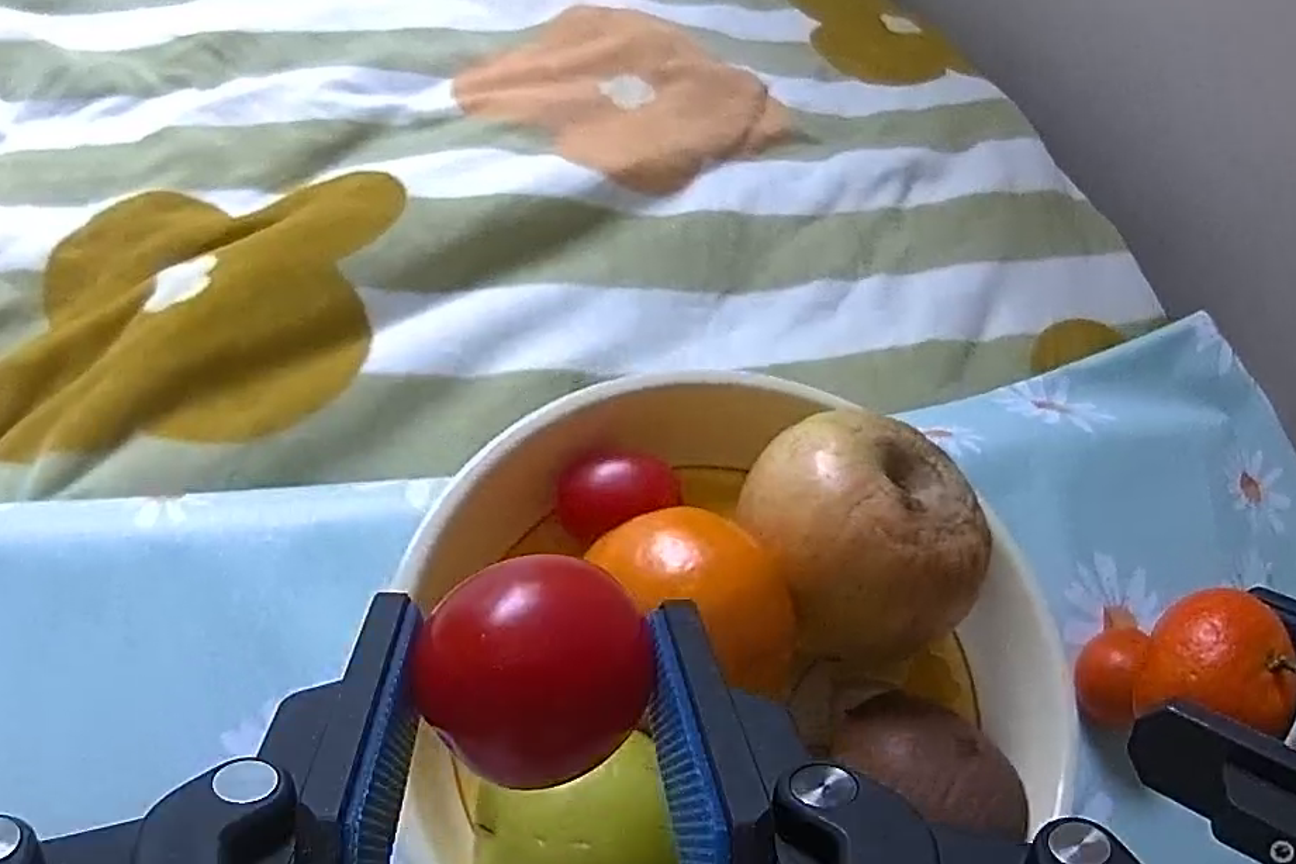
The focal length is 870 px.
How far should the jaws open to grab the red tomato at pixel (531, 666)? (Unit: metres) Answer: 0.031
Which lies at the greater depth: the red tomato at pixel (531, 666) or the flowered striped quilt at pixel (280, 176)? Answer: flowered striped quilt
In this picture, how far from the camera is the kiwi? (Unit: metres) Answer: 0.190
